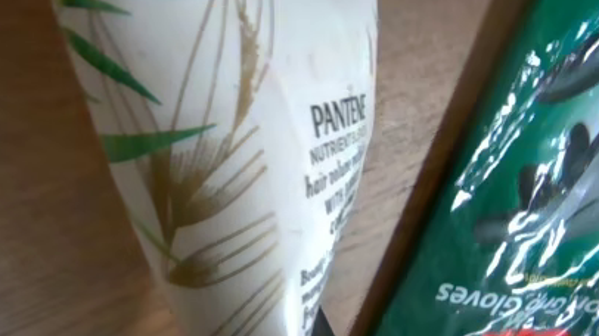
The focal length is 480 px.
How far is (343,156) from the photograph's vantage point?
0.068 metres

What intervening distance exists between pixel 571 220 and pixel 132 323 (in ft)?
0.518

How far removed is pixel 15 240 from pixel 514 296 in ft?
0.569

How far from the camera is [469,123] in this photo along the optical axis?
0.161m

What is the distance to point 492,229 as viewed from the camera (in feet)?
0.569

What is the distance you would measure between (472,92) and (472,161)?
0.075 ft

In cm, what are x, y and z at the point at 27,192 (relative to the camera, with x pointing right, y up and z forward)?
(-6.4, -0.6, 10.7)

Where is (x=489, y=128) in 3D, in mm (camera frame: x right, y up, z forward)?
(61, 13, 158)

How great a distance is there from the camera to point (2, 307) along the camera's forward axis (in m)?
0.116

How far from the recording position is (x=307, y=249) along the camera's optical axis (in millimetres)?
59

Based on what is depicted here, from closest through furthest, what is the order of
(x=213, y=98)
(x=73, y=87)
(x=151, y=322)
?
(x=213, y=98), (x=73, y=87), (x=151, y=322)

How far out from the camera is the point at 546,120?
16.2 centimetres

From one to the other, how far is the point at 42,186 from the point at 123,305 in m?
0.043

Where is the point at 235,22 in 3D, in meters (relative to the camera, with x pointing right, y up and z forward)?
(-0.007, 0.016, 0.052)

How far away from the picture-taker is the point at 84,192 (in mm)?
113

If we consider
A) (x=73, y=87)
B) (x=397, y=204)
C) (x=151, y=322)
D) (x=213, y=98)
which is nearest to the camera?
(x=213, y=98)

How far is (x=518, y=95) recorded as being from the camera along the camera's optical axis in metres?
0.156

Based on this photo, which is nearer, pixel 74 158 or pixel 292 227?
pixel 292 227

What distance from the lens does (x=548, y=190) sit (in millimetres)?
174

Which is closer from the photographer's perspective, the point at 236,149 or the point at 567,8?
the point at 236,149

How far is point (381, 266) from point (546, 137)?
70 millimetres

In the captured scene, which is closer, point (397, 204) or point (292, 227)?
point (292, 227)
